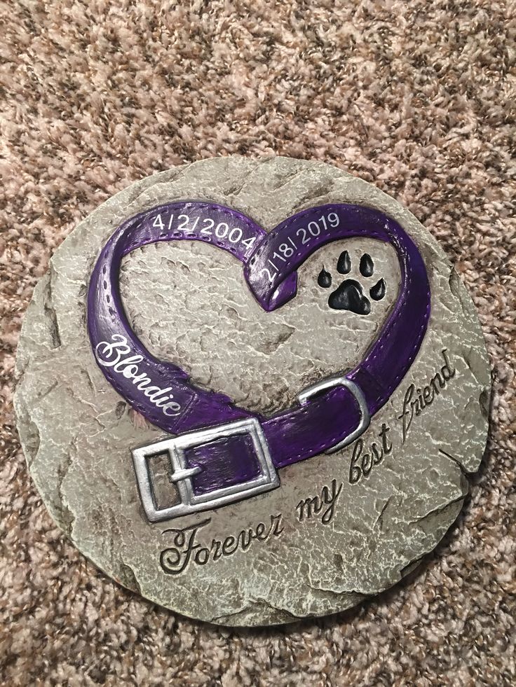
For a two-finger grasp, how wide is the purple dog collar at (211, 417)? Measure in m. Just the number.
0.189
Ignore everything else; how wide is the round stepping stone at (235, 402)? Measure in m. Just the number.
0.256
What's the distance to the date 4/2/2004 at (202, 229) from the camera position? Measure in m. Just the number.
0.443
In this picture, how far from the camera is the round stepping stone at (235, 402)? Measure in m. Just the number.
0.422
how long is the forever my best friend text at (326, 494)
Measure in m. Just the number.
0.185
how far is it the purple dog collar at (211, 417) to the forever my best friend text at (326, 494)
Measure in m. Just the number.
0.074
